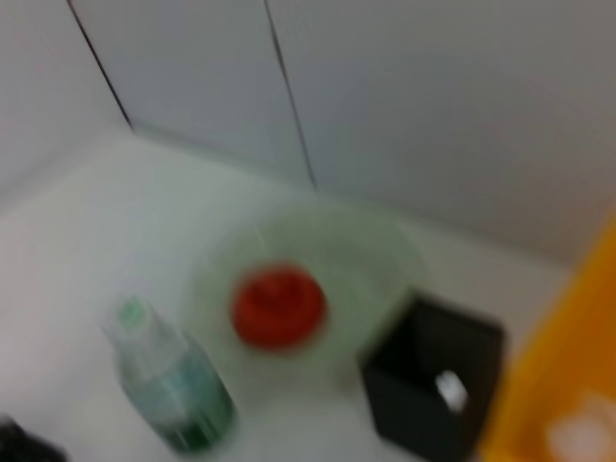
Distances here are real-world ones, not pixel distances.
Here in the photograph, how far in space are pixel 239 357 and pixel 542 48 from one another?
35.0 centimetres

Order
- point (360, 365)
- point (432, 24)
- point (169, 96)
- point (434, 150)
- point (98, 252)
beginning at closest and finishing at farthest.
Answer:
point (360, 365) → point (432, 24) → point (434, 150) → point (98, 252) → point (169, 96)

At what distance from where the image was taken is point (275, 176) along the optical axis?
2.373ft

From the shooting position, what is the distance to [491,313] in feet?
1.671

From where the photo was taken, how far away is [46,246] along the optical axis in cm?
71.1

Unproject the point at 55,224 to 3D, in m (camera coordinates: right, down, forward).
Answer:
(-0.327, -0.010, 0.741)

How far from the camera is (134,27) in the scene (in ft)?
2.435

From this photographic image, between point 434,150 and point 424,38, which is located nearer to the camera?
point 424,38

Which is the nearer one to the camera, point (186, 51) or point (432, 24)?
point (432, 24)

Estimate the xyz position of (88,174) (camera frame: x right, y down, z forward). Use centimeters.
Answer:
(-31.5, -8.0, 81.7)

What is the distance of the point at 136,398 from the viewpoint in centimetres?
40.6

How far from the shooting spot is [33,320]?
0.620 metres

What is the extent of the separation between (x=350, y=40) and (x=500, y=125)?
0.151 m

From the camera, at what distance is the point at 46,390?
21.45 inches

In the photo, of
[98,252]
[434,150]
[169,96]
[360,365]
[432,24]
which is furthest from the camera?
[169,96]

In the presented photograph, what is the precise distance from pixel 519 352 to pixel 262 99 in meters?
0.385

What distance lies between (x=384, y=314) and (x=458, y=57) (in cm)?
22.8

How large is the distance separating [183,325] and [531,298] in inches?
12.77

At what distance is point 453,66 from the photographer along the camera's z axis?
0.464 metres

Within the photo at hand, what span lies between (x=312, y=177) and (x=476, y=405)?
0.378 meters

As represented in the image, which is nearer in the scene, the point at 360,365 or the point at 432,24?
the point at 360,365

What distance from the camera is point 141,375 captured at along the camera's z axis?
392 millimetres

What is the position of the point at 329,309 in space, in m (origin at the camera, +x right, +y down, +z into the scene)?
(0.014, 0.072, 0.542)
